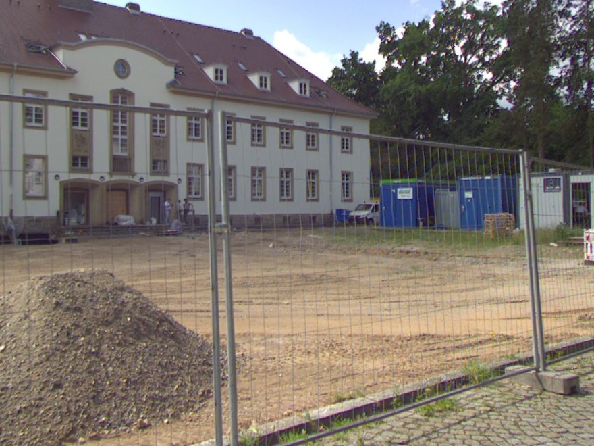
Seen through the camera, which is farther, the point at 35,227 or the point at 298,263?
the point at 35,227

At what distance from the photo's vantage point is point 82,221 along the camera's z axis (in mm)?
41346

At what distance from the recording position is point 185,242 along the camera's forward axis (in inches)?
1384

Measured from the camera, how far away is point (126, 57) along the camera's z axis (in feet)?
139

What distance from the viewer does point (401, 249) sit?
2901cm

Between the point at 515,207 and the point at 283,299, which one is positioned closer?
the point at 283,299

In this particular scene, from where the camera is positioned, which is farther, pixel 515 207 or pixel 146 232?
pixel 146 232

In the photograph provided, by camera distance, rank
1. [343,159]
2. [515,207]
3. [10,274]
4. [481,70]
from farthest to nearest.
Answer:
[481,70] → [343,159] → [515,207] → [10,274]

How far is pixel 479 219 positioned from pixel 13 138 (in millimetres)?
26195

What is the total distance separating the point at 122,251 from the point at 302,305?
1744cm

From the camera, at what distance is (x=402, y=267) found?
73.4ft

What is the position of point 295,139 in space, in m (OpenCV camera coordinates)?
(-0.20, -6.36, 53.16)

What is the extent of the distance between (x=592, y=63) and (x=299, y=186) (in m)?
24.1

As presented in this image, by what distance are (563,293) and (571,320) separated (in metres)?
3.42

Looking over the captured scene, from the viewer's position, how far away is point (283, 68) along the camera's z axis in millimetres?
57446

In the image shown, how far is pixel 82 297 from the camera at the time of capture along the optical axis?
6.83m

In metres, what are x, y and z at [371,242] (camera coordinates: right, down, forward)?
(3.30, 0.81, 30.61)

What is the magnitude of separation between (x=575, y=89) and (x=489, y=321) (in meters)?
48.5

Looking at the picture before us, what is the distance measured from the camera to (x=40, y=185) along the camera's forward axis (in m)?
38.3

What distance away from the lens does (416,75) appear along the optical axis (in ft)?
242

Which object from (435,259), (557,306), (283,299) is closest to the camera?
(557,306)

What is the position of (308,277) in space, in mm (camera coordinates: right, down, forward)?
(270, 1475, 19073)

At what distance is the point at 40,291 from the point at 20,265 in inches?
650
